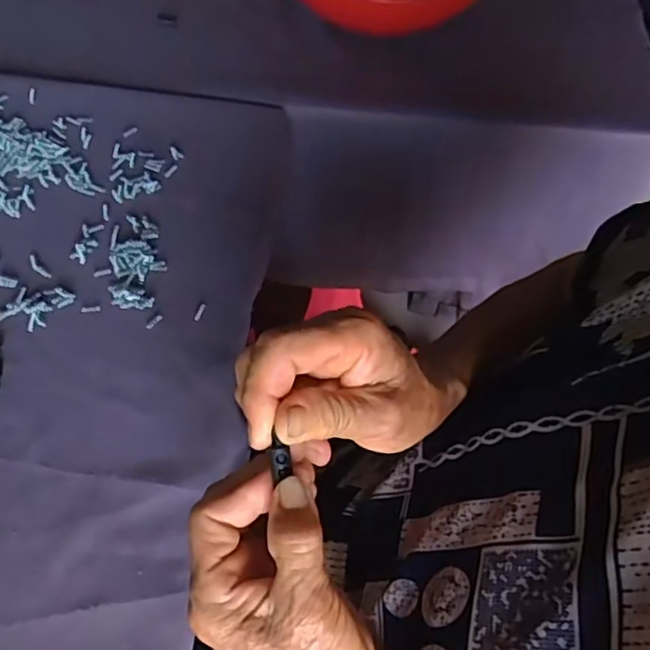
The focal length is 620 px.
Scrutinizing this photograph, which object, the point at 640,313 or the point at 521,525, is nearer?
the point at 521,525

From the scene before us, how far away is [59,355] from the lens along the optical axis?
43.0 centimetres

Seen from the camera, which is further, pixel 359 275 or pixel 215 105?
pixel 359 275

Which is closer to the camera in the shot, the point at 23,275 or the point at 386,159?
the point at 23,275

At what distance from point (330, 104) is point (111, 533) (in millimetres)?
447

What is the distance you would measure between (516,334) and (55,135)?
43.1 cm

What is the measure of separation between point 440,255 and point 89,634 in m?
0.57

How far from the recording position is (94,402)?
41.4 centimetres

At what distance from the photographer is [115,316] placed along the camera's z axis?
0.46 meters

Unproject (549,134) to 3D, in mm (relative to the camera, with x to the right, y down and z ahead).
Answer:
(209, -175, 634)

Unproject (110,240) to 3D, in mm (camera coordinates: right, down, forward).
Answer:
(-174, -65, 491)

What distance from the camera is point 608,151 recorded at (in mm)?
643

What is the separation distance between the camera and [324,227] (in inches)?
28.34

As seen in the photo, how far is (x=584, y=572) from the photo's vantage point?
0.741 feet

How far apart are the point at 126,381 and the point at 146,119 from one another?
27.8cm

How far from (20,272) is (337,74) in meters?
0.36

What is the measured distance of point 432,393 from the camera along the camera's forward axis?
29.8 centimetres

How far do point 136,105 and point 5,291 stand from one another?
230 millimetres

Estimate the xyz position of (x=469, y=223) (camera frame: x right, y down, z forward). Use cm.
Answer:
(15.5, -10.7, 72.0)

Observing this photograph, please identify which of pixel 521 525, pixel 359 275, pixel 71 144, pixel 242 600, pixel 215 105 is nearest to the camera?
pixel 242 600

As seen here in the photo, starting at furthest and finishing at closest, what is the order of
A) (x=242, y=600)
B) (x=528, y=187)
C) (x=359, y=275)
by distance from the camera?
1. (x=359, y=275)
2. (x=528, y=187)
3. (x=242, y=600)

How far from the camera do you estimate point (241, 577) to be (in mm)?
242

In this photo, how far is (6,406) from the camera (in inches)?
15.93
